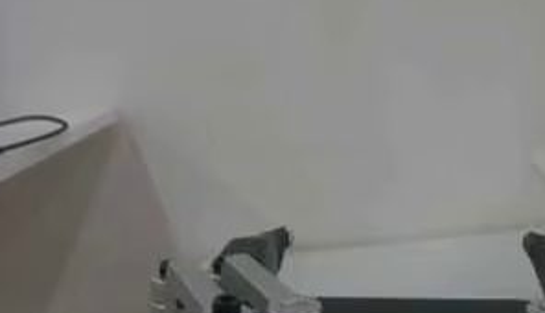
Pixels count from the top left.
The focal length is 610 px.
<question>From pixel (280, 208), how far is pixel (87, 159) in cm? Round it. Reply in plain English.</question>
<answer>The distance separating pixel (280, 208) and pixel (87, 159) is roughly 25 centimetres.</answer>
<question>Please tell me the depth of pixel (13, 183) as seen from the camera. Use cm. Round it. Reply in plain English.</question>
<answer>Seen from the camera, pixel (13, 183) lies at a depth of 83 centimetres.</answer>
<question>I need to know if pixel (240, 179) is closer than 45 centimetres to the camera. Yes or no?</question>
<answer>No.</answer>
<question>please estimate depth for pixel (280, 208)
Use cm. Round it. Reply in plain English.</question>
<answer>Pixel (280, 208) appears at a camera distance of 76 centimetres.</answer>
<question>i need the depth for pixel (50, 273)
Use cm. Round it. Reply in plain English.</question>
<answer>In camera coordinates, pixel (50, 273) has a depth of 85 centimetres.</answer>
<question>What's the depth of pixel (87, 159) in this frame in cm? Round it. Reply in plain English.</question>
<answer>By my estimate, pixel (87, 159) is 80 centimetres from the camera.</answer>
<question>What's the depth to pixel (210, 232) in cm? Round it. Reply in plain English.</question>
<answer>The z-distance from the camera to pixel (210, 232) is 79 centimetres.</answer>
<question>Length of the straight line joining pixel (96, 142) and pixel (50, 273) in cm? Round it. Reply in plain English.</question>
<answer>The straight-line distance between pixel (96, 142) and pixel (50, 273) is 19 centimetres.</answer>
